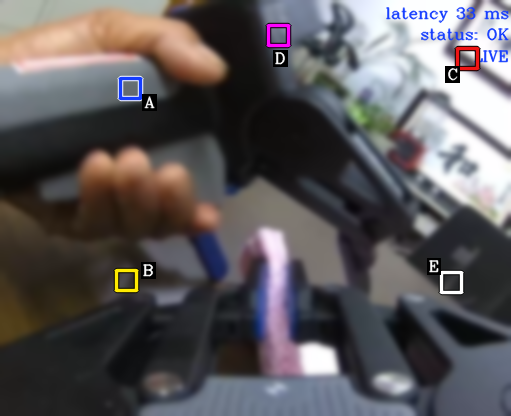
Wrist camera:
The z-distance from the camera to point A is 135 millimeters.
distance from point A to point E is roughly 1221 millimeters
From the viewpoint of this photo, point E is 1116 millimeters away.
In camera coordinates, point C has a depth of 1834 millimeters.
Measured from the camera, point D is 159 millimeters away.
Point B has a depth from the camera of 223 millimeters.
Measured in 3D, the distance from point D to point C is 2182 millimeters.
